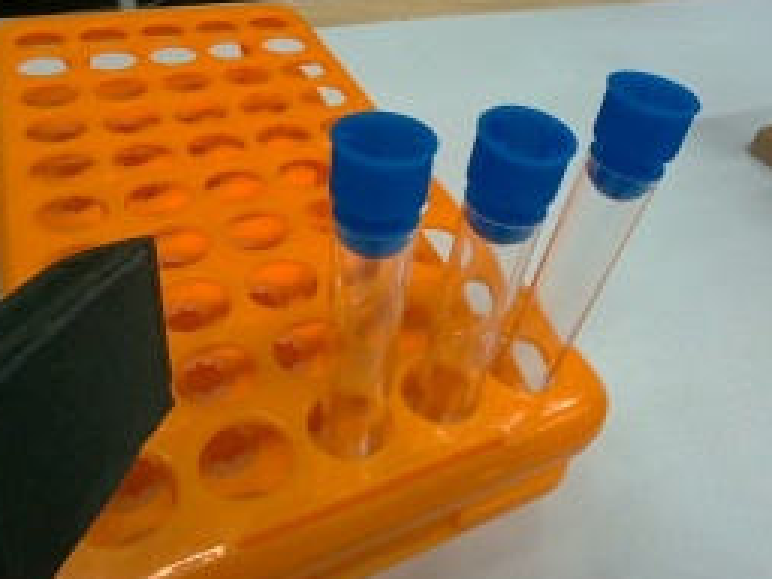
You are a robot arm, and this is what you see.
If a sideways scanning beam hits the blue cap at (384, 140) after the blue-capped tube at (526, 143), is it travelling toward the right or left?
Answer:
left
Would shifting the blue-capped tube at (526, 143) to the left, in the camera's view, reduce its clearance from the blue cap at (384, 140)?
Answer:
yes
